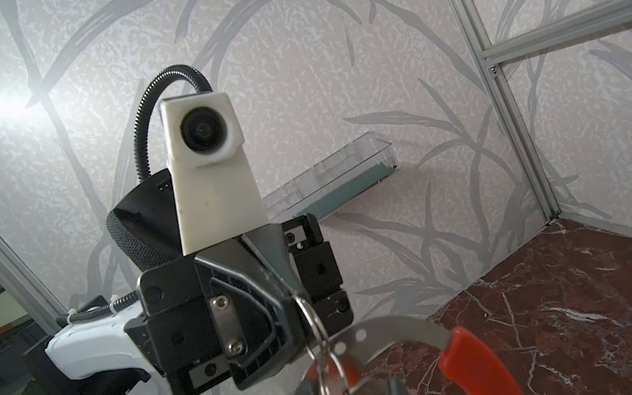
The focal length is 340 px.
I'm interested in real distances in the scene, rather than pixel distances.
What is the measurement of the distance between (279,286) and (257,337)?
2.07 inches

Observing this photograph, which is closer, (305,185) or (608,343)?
(608,343)

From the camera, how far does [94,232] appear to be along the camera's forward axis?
0.721 metres

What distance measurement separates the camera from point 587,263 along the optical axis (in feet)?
1.966

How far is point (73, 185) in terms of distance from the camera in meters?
0.703

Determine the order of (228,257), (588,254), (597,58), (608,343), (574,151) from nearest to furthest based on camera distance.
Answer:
(228,257)
(608,343)
(597,58)
(588,254)
(574,151)

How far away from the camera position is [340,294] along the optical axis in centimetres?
20.0

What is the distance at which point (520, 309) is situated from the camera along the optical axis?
0.613 metres

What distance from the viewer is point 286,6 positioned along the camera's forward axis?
690 mm

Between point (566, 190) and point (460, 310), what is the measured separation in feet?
1.194

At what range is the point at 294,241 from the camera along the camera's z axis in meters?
0.210

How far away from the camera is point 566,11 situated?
520 millimetres

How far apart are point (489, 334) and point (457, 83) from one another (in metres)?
0.503

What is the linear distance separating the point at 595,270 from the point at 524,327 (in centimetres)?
16.7

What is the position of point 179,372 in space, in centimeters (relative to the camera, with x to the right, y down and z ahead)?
(-6.7, 8.1, 17.7)

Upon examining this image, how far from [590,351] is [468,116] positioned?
1.611 feet

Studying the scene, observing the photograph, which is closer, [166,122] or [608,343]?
[166,122]

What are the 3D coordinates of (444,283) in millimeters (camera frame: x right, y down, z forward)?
(322, 202, 827)

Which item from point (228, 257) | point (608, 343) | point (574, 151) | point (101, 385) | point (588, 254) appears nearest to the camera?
point (228, 257)

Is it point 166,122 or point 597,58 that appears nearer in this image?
point 166,122

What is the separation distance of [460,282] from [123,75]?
850 millimetres

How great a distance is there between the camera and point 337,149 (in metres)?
0.747

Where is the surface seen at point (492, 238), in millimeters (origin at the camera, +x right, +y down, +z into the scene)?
(447, 99, 822)
